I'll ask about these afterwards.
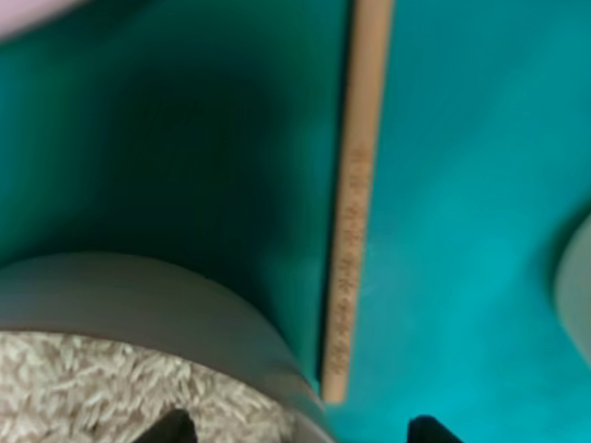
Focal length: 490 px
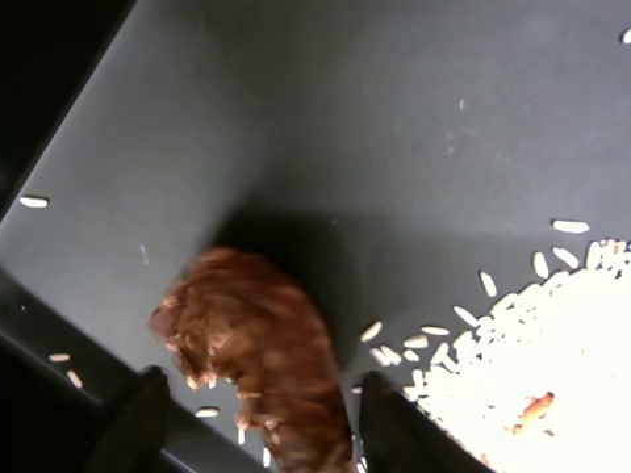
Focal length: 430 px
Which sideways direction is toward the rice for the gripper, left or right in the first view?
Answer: left
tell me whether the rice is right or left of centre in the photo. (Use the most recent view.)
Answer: right
